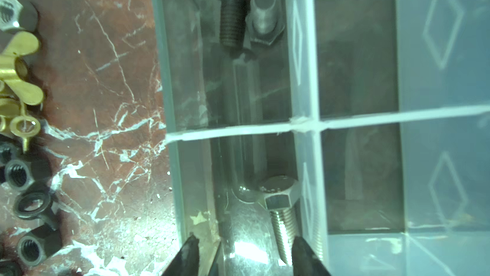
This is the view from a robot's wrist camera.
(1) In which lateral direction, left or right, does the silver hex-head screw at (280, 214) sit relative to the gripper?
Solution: Right
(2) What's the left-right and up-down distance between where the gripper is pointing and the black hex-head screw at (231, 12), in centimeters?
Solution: 0.5 cm left, 9.4 cm up
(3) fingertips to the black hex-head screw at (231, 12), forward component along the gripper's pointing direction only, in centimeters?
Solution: 7.7 cm
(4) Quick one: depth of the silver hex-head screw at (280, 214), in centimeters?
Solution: 12.2 cm
